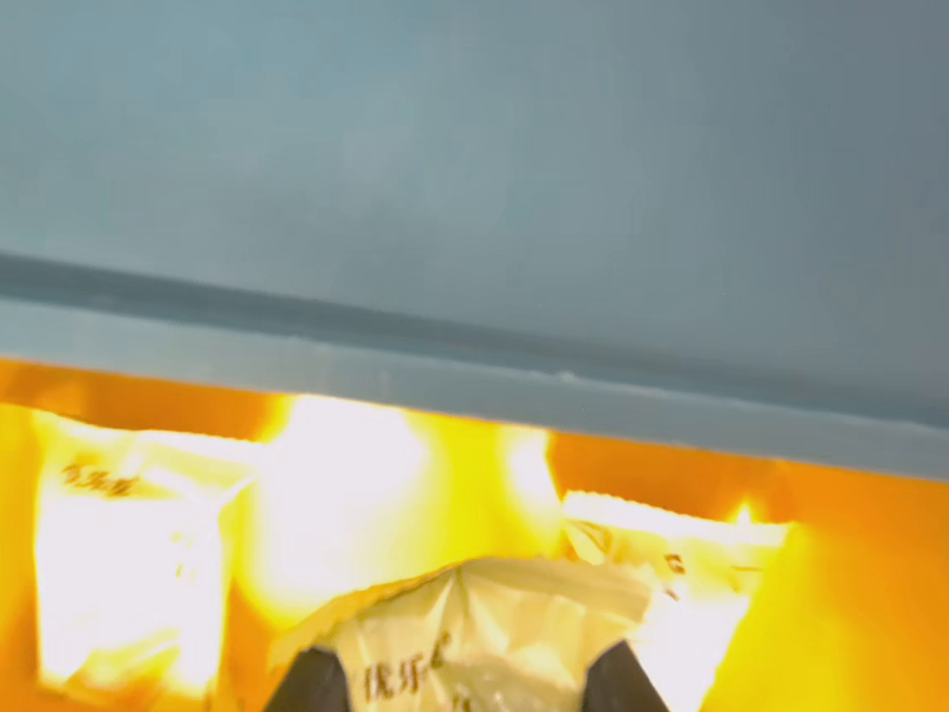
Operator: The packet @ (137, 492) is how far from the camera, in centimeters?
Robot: 13
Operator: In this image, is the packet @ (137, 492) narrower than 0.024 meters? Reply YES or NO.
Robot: NO.
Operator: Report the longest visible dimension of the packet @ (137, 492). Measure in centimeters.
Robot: 6
